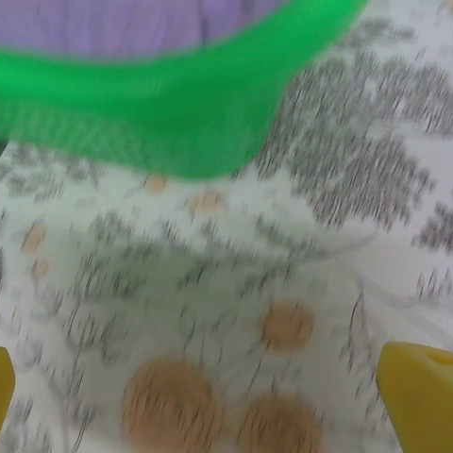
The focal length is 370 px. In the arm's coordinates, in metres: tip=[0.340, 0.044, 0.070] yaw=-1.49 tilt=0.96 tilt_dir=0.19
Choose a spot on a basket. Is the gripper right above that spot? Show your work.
Basket: pixel (187, 99)
Where the gripper would land: (217, 383)
Gap right in the image ~ 0.006 m, after correcting for the viewing angle (in raw pixels, the point is left of the landing spot)
Gap up in the image ~ 0.051 m
Image right, in the arm's axes = (cos(yaw), sin(yaw)) = (cos(-1.49), sin(-1.49)) = (0.081, -0.997)
Image up, in the arm's axes = (-sin(yaw), cos(yaw)) = (0.997, 0.081)
Move = gap right * image right + gap up * image up = 0.006 * (0.081, -0.997) + 0.051 * (0.997, 0.081) = (0.051, -0.002) m
New position = tip + move = (0.340, 0.044) + (0.051, -0.002) = (0.391, 0.042) m
Length of the move = sqrt(0.051**2 + (-0.002)**2) = 0.051 m
Lined up (within 0.02 m)? 0.051 >= 0.02, so no
